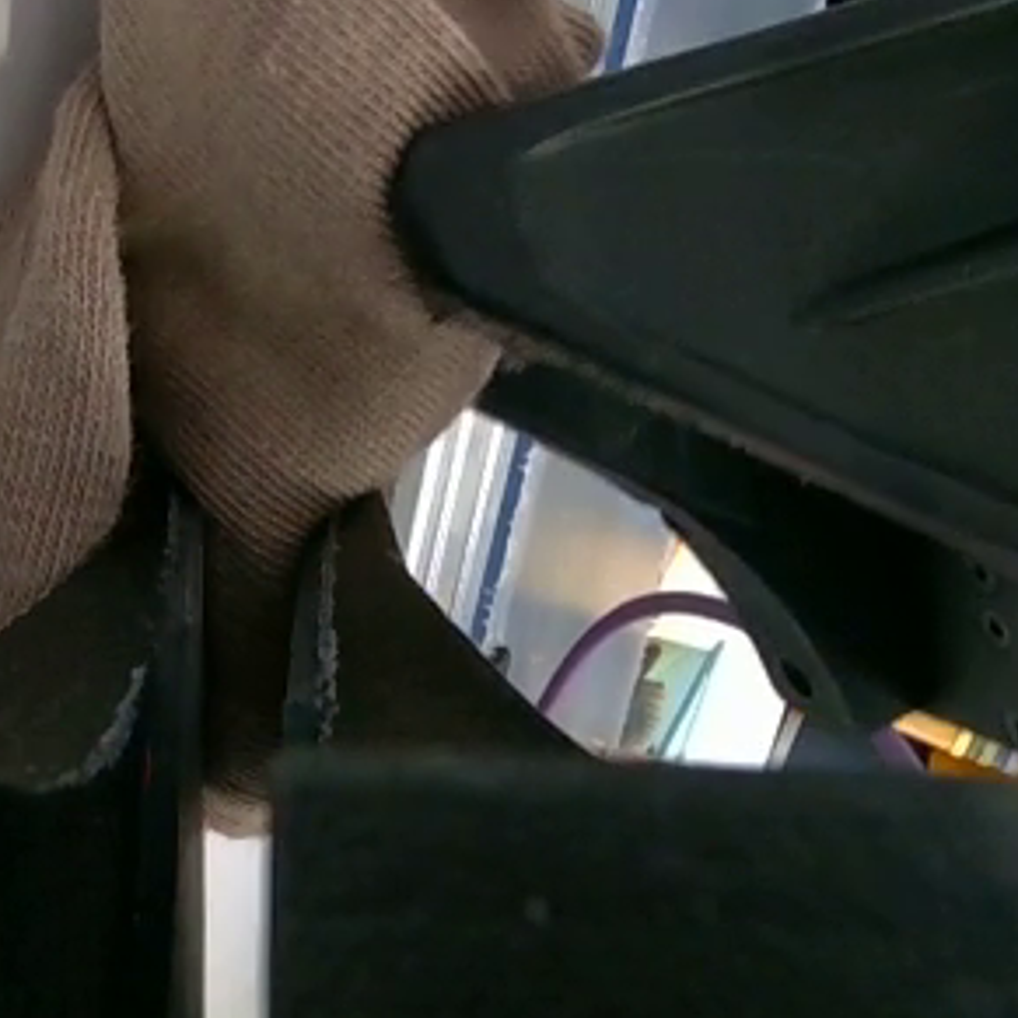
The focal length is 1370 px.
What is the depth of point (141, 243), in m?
0.12
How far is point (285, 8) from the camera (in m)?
0.11
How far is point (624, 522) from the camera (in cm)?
56.6
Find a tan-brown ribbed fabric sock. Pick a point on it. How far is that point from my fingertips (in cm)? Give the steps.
Where the fingertips would meet: pixel (279, 480), depth ~ 14.9 cm
Tan-brown ribbed fabric sock: pixel (187, 288), depth ~ 11.9 cm
Ahead = object depth - fingertip depth = 11.9 - 14.9 = -3.0 cm
Right of the fingertips ~ -0.7 cm
Down from the fingertips ~ -2.0 cm
Total distance = sqrt(ahead**2 + right**2 + down**2) = sqrt((-3.0)**2 + (-0.7)**2 + (-2.0)**2) = 3.7 cm
